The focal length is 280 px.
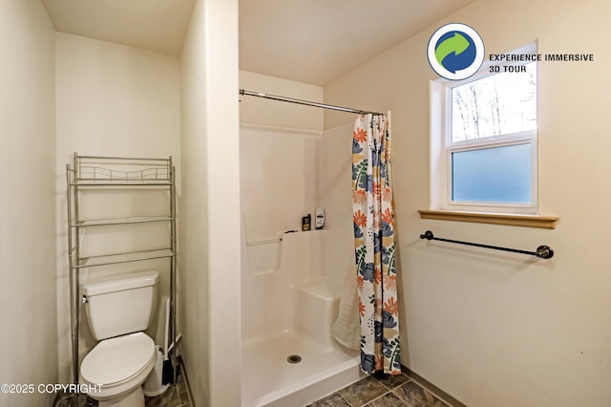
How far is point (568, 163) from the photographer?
50.6 inches

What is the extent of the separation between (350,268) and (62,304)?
6.59ft

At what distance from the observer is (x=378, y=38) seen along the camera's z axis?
77.6 inches

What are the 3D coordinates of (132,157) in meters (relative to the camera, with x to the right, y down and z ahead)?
(-1.27, -0.34, 2.09)

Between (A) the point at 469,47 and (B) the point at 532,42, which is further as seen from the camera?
(A) the point at 469,47

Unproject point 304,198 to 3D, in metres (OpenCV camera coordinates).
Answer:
(-0.01, -0.05, 2.80)

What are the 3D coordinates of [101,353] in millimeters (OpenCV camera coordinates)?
(-1202, 887, 1680)

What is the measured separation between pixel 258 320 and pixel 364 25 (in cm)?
237

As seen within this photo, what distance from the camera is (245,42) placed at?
2037 millimetres

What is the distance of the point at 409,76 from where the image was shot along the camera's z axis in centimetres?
196

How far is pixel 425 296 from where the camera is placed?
1.91 metres

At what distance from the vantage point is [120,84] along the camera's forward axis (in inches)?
80.2

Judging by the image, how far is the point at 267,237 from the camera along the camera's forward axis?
2590mm

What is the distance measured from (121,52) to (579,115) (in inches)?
107

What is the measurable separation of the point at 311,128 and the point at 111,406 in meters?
2.54

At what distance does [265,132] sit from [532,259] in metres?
2.09

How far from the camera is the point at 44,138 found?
165cm

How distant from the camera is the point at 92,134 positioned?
1.97m

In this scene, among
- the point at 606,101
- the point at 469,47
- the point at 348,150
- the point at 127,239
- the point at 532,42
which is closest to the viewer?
the point at 606,101

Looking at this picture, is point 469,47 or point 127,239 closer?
point 469,47

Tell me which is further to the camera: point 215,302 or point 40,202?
point 40,202

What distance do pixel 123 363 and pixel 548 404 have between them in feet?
7.22

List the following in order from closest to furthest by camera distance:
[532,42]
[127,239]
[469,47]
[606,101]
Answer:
[606,101] < [532,42] < [469,47] < [127,239]
